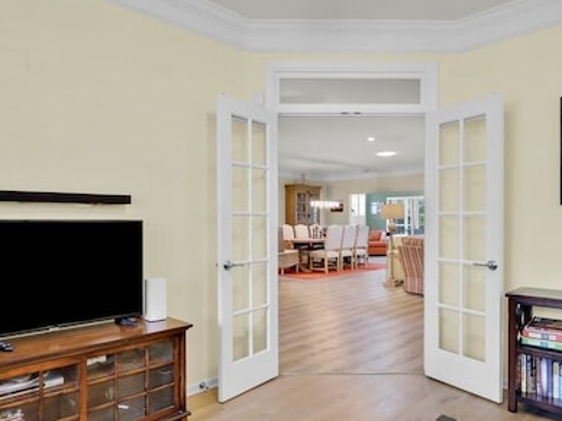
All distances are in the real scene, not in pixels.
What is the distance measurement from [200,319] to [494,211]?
6.91 feet

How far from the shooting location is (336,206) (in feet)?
46.3

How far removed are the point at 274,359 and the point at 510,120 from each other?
7.87 ft

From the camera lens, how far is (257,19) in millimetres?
3417

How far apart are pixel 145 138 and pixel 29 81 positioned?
703 millimetres

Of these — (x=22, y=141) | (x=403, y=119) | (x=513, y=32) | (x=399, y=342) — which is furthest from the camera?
(x=403, y=119)

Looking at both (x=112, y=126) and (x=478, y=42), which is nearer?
(x=112, y=126)

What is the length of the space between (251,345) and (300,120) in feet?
13.3

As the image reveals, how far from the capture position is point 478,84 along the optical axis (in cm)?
343

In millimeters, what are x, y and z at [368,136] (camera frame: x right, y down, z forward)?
(1488, -1252, 8004)

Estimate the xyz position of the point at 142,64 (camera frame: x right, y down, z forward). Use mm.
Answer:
(-869, -916, 2966)

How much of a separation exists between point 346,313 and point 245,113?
3.46m

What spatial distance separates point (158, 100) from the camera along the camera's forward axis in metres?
3.04

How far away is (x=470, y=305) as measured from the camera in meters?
3.35

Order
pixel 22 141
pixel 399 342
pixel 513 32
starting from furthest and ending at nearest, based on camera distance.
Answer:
pixel 399 342 > pixel 513 32 > pixel 22 141

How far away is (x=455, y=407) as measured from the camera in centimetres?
297

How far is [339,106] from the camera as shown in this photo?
3599mm

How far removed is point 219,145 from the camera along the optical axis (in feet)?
10.1

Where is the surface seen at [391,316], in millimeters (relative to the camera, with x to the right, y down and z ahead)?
(1354, 1296, 5705)

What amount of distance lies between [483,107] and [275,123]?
144 centimetres

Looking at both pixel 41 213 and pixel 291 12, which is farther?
pixel 291 12

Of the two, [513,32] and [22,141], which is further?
[513,32]

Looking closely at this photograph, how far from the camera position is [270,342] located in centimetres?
346
